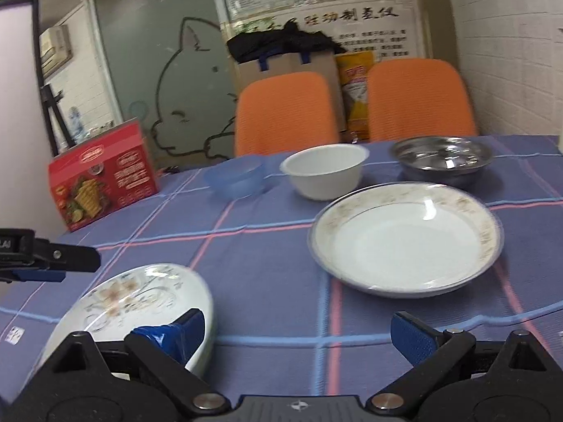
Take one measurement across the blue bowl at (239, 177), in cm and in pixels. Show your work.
Physical size ≈ 8.8 cm
Edge pixels: (208, 185), (265, 171)
Apparent size = √((265 − 208)² + (185 − 171)²) = 59 px
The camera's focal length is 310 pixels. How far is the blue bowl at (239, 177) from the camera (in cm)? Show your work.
Depth = focal length × physical size ÷ apparent size = 310 × 8.8 ÷ 59 = 46.2 cm
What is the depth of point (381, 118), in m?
0.91
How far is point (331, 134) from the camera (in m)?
0.91
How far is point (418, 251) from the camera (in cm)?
26.3
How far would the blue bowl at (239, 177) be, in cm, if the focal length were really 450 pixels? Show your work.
Depth = focal length × physical size ÷ apparent size = 450 × 8.8 ÷ 59 = 67.1 cm
